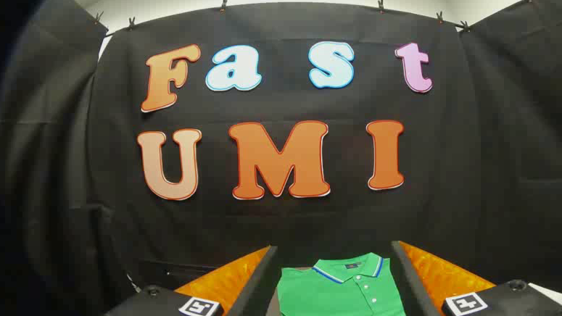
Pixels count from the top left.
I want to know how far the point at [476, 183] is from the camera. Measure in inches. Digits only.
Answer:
34.6
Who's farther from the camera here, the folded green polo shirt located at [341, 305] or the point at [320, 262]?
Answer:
point at [320, 262]
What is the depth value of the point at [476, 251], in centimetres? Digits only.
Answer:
85.0
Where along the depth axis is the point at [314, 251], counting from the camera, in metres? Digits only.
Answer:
0.915
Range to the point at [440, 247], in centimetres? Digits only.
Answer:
88.4
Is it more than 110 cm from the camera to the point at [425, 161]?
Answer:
No.
